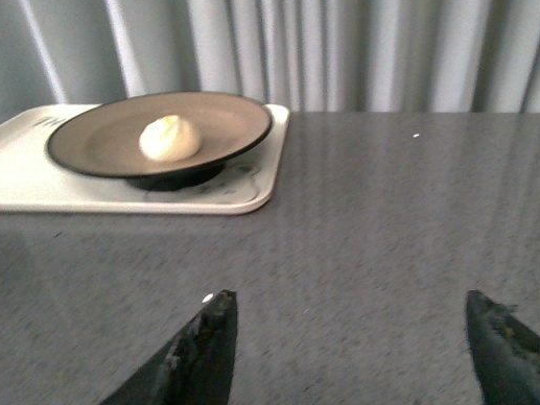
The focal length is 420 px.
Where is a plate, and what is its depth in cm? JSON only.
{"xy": [95, 144], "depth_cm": 44.3}
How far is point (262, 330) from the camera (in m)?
0.273
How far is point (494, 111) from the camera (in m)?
0.631
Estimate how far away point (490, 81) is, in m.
0.619
